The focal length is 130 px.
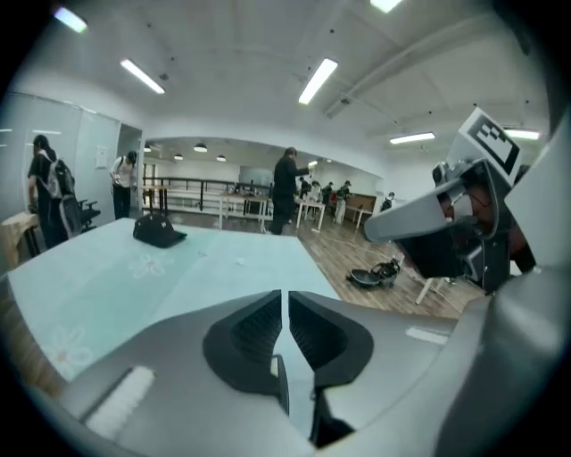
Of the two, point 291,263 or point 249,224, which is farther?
point 249,224

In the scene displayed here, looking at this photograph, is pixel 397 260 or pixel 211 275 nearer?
pixel 211 275

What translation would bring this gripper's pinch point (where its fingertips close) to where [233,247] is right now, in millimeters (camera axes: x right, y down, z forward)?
(-249, 48, 482)

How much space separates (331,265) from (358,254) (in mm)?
953

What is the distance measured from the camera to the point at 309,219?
16.709 ft

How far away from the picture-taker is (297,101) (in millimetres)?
3005

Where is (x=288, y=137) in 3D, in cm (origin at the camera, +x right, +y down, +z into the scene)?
(9.1, -249.6, 341.2)

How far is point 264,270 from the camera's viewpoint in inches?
18.59

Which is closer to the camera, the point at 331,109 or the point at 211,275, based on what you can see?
the point at 211,275

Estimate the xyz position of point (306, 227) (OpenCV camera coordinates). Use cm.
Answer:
(63.5, 4.3, 401.0)

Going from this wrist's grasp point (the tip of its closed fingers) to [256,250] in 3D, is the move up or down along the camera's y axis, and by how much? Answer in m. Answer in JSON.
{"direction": "down", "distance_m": 0.062}

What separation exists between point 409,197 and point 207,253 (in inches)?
219.39

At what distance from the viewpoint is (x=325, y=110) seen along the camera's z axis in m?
3.132

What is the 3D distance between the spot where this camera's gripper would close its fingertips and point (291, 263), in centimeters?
45.3

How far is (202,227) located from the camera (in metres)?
2.626

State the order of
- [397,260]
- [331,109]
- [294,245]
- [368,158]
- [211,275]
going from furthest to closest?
1. [368,158]
2. [331,109]
3. [397,260]
4. [294,245]
5. [211,275]

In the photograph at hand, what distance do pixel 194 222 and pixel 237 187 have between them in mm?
1305

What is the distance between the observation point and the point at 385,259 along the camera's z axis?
2.511 meters

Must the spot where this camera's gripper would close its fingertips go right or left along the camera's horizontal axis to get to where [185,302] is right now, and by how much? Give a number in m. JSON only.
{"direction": "left", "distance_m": 0.261}

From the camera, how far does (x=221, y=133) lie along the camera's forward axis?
300.5cm

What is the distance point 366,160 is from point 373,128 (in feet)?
3.686

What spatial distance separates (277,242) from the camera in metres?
0.747

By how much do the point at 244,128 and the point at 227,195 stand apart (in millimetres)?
2041

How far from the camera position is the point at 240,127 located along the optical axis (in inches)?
120.17

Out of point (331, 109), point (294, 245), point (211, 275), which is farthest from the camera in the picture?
point (331, 109)

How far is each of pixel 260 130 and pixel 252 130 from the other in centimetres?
24.3

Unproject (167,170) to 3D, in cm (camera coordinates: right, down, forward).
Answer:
(-542.8, -256.5, 472.3)
